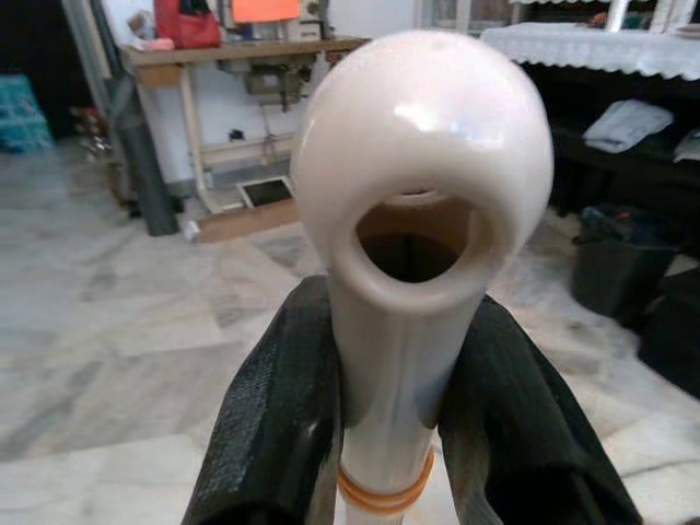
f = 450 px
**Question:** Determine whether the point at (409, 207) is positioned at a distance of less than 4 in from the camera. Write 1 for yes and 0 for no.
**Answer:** 1

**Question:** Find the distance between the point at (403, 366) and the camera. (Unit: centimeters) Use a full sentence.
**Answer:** The point at (403, 366) is at a depth of 6.6 cm.

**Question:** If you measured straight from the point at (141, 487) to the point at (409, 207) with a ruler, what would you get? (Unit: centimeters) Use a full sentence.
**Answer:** A string stretched from the point at (141, 487) to the point at (409, 207) would measure 103.8 cm.

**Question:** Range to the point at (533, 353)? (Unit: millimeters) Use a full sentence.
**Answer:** The range from the camera to the point at (533, 353) is 72 mm.

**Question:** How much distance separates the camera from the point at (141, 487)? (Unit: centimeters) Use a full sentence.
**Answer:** The z-distance from the camera to the point at (141, 487) is 88.4 cm.

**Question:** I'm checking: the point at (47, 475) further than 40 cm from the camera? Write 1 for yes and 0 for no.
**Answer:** 1

